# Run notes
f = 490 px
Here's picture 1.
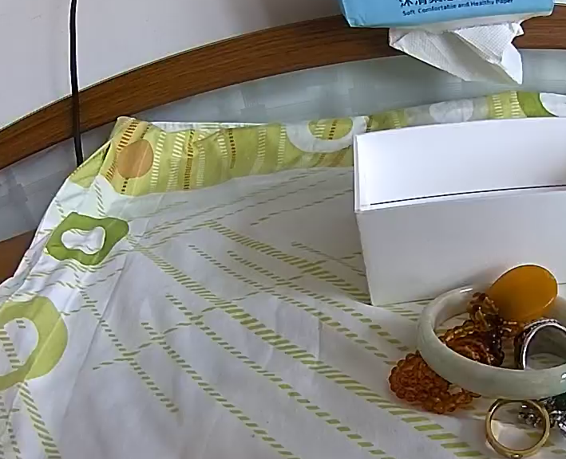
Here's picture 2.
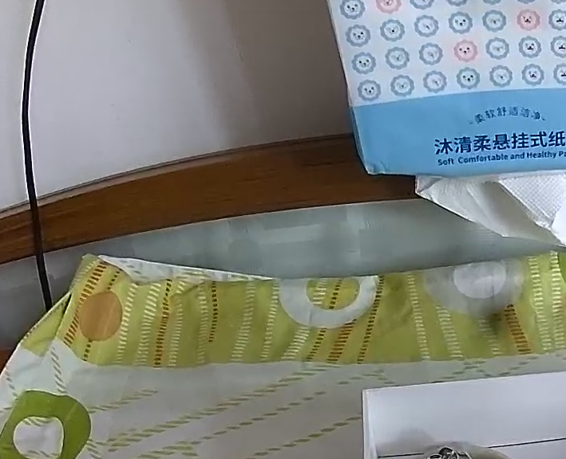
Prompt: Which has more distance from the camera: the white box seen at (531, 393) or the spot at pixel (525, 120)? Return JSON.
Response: {"value": "spot at pixel (525, 120)"}

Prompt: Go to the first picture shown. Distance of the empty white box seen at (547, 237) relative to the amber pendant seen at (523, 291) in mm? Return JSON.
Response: {"value_mm": 28}

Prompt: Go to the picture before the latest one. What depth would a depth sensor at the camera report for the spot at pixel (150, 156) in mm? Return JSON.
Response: {"value_mm": 401}

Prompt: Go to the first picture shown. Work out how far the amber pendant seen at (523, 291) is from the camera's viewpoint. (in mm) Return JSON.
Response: {"value_mm": 168}

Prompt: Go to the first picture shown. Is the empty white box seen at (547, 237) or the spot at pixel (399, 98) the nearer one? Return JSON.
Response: {"value": "empty white box seen at (547, 237)"}

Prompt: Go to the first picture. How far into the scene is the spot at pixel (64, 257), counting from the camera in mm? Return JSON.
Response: {"value_mm": 301}

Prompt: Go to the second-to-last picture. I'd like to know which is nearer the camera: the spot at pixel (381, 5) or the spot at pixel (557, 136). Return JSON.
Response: {"value": "spot at pixel (557, 136)"}

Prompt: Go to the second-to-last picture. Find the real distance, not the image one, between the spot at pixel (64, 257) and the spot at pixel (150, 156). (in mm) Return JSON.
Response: {"value_mm": 129}

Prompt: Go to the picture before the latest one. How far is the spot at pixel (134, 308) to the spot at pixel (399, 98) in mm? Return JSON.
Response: {"value_mm": 277}

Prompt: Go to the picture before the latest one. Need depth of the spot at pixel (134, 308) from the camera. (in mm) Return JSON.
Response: {"value_mm": 250}

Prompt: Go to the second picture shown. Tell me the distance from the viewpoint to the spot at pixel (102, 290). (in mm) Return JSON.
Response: {"value_mm": 322}

